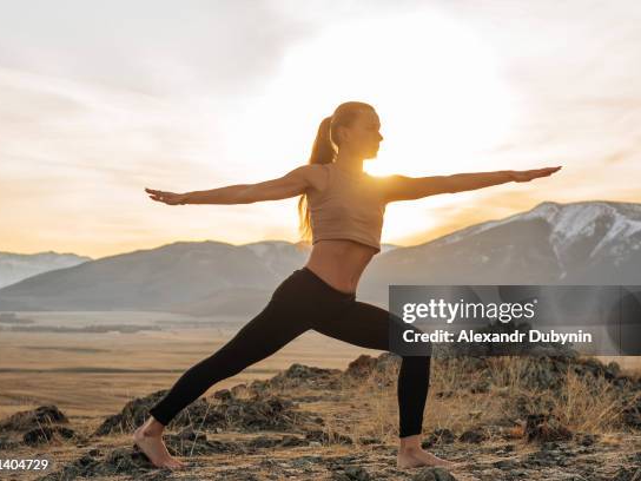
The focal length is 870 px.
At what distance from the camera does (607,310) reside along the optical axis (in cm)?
1085

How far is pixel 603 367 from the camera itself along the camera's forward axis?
11.6m

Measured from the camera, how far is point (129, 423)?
28.9ft

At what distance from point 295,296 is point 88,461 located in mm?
1894

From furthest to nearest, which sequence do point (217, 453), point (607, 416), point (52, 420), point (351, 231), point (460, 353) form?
point (460, 353)
point (52, 420)
point (607, 416)
point (217, 453)
point (351, 231)

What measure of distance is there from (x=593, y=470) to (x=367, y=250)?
1815 millimetres

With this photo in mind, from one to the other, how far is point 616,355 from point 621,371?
1.13 metres

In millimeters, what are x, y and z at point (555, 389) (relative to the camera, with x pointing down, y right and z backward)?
(1790, 2824, -10410)

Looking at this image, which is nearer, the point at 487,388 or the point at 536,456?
the point at 536,456

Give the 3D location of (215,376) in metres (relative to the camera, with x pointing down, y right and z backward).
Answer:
(0.78, -0.60, -4.97)

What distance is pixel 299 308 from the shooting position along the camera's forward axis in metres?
4.80

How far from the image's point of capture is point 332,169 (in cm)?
495

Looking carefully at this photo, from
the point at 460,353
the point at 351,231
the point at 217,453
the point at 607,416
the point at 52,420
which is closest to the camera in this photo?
the point at 351,231

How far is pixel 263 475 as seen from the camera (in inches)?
197

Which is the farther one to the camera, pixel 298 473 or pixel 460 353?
pixel 460 353

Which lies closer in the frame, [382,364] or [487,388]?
[487,388]

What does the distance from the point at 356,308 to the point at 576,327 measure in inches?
188

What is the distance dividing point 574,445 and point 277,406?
11.0 feet

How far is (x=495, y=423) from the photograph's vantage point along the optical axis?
7884 millimetres

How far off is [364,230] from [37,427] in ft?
15.7

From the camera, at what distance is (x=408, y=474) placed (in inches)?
193

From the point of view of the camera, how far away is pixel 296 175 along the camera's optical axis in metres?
4.90

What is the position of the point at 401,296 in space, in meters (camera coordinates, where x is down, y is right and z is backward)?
(0.45, 0.65, -6.99)
